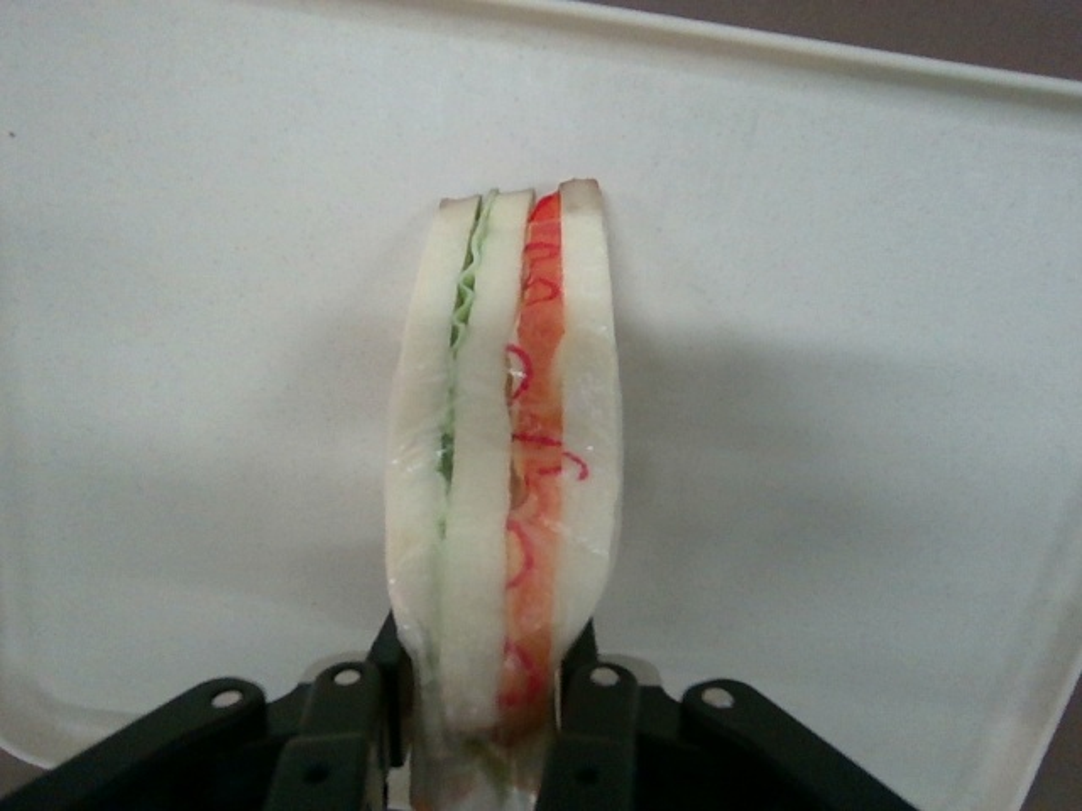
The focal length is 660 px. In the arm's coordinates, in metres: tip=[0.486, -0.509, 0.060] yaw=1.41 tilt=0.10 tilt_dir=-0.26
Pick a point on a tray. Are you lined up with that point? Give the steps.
Tray: pixel (847, 235)
Spot straight below the gripper: (497, 624)
Gap right in the picture ≈ 0.102 m
Gap up in the picture ≈ 0.092 m
Picture right, in the arm's axes = (cos(yaw), sin(yaw)) = (cos(1.41), sin(1.41)) = (0.160, 0.987)
Picture up, in the arm's axes = (-sin(yaw), cos(yaw)) = (-0.987, 0.160)
Move = gap right · picture right + gap up · picture up = 0.102 · (0.160, 0.987) + 0.092 · (-0.987, 0.160) = (-0.074, 0.115) m
New position = tip + move = (0.486, -0.509) + (-0.074, 0.115) = (0.412, -0.394) m
Length of the move = √((-0.074)² + 0.115²) = 0.137 m
Lined up (within 0.02 m)? 0.137 ≥ 0.02, so no
